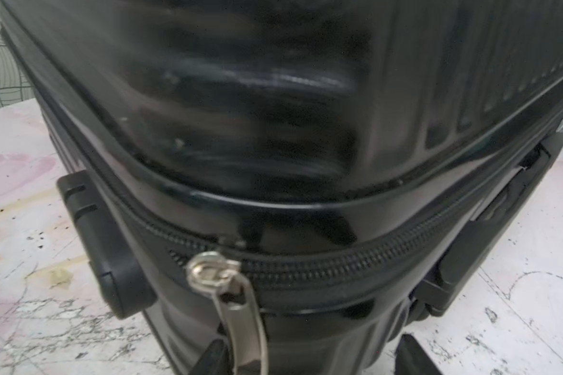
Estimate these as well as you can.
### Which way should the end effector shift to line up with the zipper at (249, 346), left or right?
That's left.

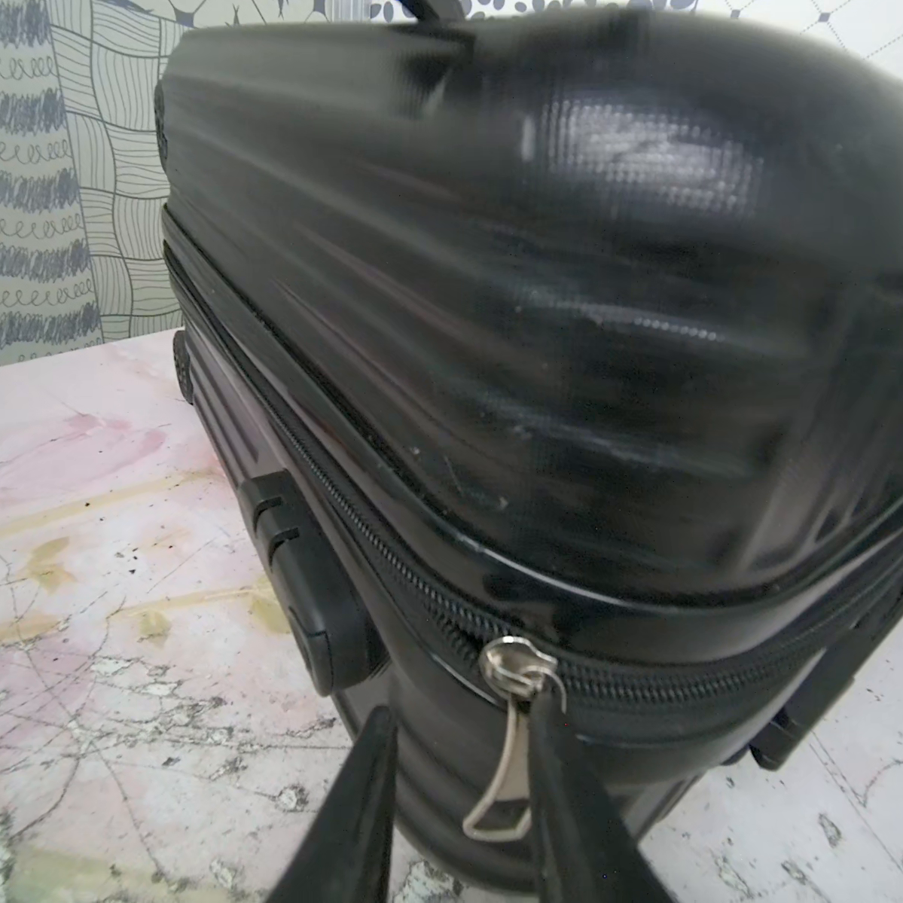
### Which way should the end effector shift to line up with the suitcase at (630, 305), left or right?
That's right.

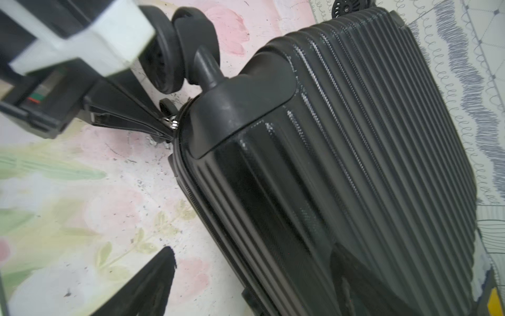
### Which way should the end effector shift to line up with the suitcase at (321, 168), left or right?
That's right.

